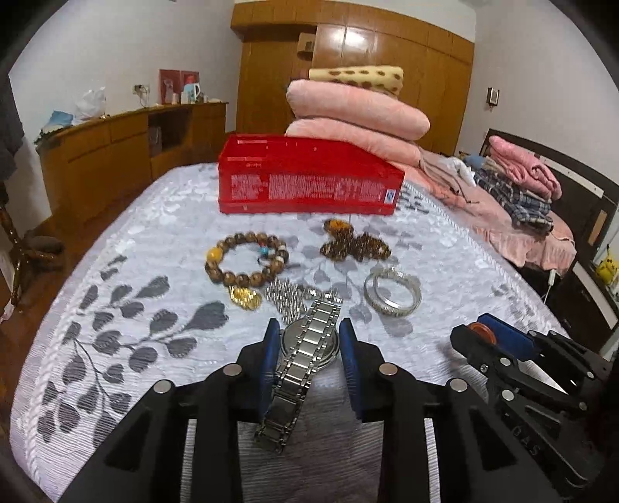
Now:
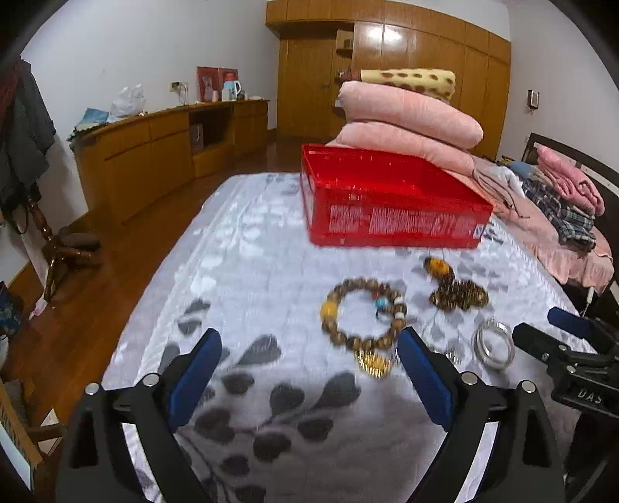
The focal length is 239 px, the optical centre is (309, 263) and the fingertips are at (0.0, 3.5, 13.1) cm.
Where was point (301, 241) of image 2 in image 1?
[211, 210]
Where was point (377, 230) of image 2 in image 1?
[276, 195]
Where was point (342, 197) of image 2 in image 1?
[240, 167]
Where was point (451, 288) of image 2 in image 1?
[345, 241]
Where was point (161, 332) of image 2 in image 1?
[88, 279]
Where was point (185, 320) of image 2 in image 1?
[106, 270]
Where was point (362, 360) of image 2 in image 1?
[233, 293]
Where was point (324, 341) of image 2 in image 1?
[206, 279]
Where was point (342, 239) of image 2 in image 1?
[245, 206]
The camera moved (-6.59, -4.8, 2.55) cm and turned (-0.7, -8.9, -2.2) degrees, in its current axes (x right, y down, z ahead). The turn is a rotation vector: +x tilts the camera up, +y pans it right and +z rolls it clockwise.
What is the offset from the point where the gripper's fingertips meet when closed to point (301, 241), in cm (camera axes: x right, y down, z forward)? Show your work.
Match in image 1: (211, 210)
Lens distortion: too large to triangulate
Estimated depth: about 26.5 cm
Right of the camera = (x - centre x) * depth / focal length = (301 - 309) * 26.5 / 239 = -0.9 cm
Down from the camera = (y - centre y) * depth / focal length = (241 - 263) * 26.5 / 239 = -2.4 cm
Offset = (right, down, depth) - fingertips = (-0.9, -2.4, 26.5) - (0.0, 3.5, 13.1) = (-0.9, -5.9, 13.4) cm
If I closed now, would that point be between the fingertips? no
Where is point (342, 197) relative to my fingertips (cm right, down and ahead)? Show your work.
Match in image 1: (240, 167)
Lens distortion: too large to triangulate
Estimated depth: about 22.3 cm
Right of the camera = (x - centre x) * depth / focal length = (342 - 309) * 22.3 / 239 = 3.1 cm
Down from the camera = (y - centre y) * depth / focal length = (197 - 263) * 22.3 / 239 = -6.2 cm
Offset = (right, down, depth) - fingertips = (3.1, -6.2, 22.3) - (0.0, 3.5, 13.1) = (3.1, -9.7, 9.2) cm
If I closed now, would that point be between the fingertips? no
